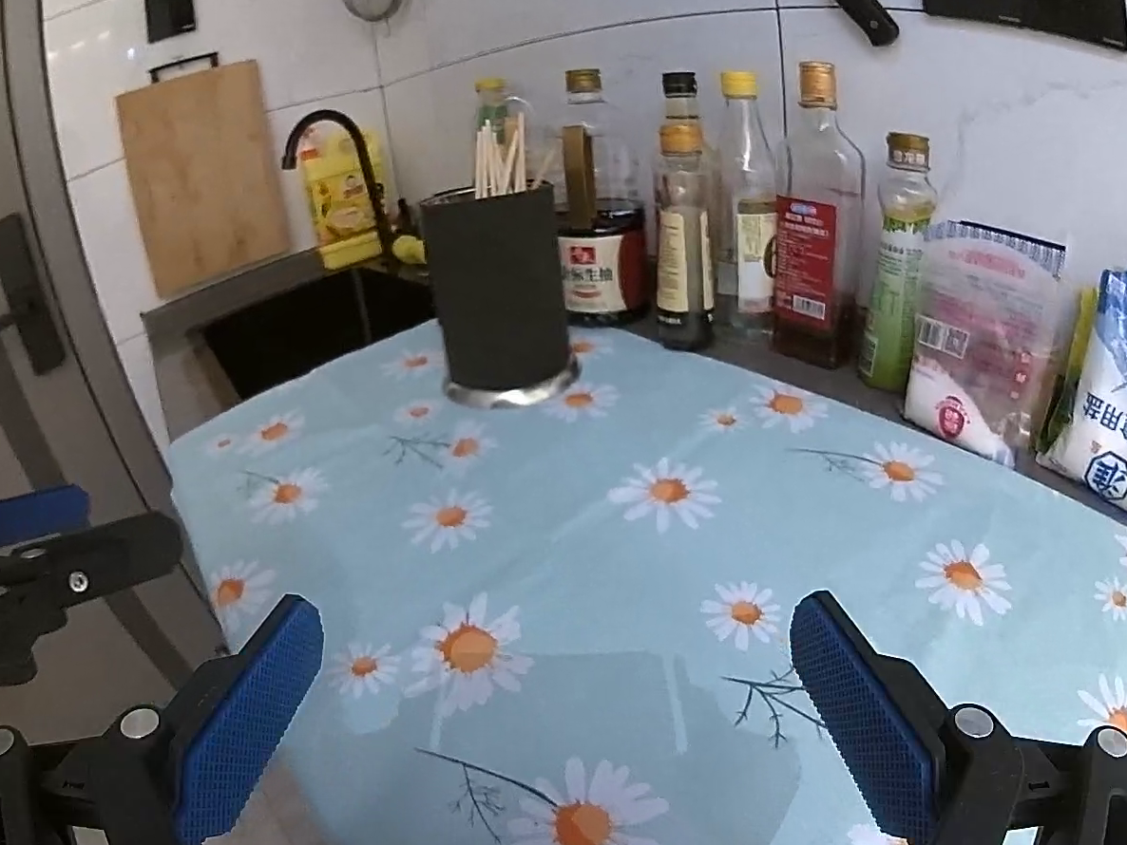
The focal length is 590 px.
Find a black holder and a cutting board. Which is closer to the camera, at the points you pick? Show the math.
Black holder: at (494, 252), depth ≈ 40.8 cm
Cutting board: at (199, 149), depth ≈ 74.9 cm
Comparison: 40.8 < 74.9
Closer to the camera: black holder
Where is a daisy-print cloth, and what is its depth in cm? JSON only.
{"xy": [558, 744], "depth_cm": 21.9}
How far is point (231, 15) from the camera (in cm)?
69.0
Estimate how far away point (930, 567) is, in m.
0.266
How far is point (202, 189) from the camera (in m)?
0.781
